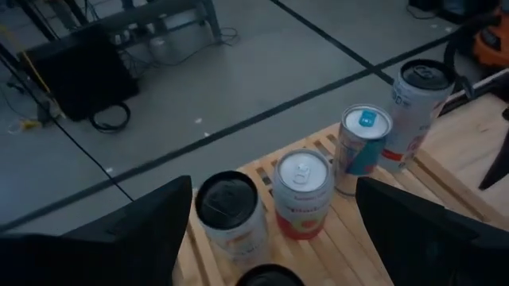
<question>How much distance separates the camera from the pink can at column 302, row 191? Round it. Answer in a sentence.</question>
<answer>The image puts the pink can at column 302, row 191 at a depth of 24 cm.</answer>
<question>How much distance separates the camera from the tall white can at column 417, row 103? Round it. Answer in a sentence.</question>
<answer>The image puts the tall white can at column 417, row 103 at a depth of 27 cm.</answer>
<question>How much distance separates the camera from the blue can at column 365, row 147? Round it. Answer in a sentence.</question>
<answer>The image puts the blue can at column 365, row 147 at a depth of 27 cm.</answer>
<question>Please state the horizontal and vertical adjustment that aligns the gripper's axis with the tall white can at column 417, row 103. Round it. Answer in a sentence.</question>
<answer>In the plane at right angles to the fingers, the tool must move to align with the tall white can at column 417, row 103 by 16 cm to the right and 0 cm up.</answer>
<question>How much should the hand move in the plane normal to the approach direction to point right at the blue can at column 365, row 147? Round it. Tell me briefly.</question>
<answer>It's 10 cm to the right and 4 cm down.</answer>
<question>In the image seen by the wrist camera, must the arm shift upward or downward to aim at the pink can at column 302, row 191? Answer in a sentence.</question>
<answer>To be aimed dead at the pink can at column 302, row 191, I should move in my camera view down.</answer>
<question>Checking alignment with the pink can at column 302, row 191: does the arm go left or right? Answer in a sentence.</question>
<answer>Relative to the end effector, the pink can at column 302, row 191 falls on the right.</answer>
